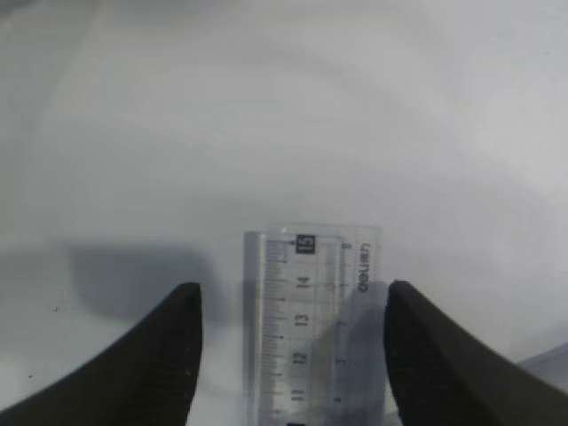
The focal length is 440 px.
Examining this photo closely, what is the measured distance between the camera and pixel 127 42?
0.452 ft

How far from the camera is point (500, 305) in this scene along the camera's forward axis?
0.397 ft

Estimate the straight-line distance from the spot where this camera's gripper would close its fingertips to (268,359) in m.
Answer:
0.019

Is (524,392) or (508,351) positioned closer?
(524,392)

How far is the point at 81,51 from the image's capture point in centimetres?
14.0

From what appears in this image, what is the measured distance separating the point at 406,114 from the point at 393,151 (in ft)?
0.036

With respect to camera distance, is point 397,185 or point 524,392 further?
point 397,185

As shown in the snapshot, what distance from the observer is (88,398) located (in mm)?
68

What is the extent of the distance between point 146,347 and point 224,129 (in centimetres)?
7.0

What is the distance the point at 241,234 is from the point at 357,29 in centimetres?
6.9

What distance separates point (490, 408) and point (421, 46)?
0.097m

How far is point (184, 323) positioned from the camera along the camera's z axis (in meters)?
0.101

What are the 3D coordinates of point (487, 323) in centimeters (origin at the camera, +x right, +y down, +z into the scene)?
(5.6, 3.4, 12.1)

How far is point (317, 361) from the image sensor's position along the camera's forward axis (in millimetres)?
126

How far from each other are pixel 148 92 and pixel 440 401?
0.114 metres

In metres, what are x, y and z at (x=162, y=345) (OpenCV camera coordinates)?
(-0.024, 0.029, 0.088)

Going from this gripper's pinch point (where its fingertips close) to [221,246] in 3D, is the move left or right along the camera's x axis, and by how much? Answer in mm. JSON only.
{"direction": "left", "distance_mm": 21}

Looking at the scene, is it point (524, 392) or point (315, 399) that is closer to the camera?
point (524, 392)

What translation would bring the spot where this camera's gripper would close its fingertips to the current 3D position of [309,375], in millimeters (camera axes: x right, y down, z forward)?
(5, 19, 6)

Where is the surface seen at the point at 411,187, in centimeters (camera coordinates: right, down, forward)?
(3.6, -0.3, 12.5)

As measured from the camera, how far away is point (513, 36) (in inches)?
4.84

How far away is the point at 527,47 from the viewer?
0.402 ft

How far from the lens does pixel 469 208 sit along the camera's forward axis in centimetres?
12.3

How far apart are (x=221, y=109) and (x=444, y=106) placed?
65mm

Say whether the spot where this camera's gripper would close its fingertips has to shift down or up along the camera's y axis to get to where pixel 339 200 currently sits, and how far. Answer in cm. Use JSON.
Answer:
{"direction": "up", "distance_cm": 3.1}
